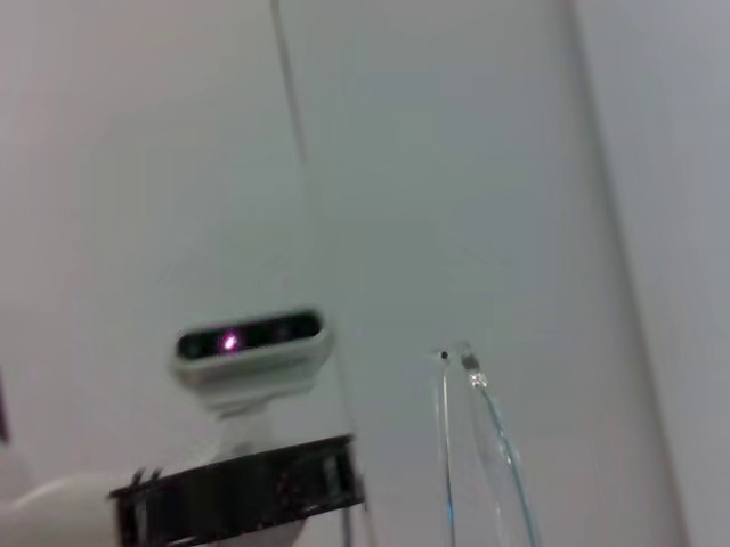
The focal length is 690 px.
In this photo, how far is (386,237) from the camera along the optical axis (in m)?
0.832

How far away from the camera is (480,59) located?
32.69 inches

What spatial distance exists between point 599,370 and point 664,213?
20.6 cm

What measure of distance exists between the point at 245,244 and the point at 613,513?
0.534 m

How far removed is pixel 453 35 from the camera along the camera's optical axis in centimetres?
83.0

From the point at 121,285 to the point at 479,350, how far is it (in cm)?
43.5

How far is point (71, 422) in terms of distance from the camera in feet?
2.698

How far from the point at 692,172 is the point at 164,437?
2.099ft

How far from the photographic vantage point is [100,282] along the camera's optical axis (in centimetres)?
83.2

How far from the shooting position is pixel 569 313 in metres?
0.823

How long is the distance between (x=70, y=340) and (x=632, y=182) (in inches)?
26.51

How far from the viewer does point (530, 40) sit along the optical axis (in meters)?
0.829

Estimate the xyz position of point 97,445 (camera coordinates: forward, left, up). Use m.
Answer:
(0.820, 0.324, -0.200)

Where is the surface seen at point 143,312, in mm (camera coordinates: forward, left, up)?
(830, 274, -45)

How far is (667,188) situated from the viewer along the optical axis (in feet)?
2.296

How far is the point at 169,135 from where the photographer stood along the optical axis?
83.8cm

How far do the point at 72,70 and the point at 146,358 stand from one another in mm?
359

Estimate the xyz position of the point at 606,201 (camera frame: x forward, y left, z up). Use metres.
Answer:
(0.826, -0.278, 0.088)
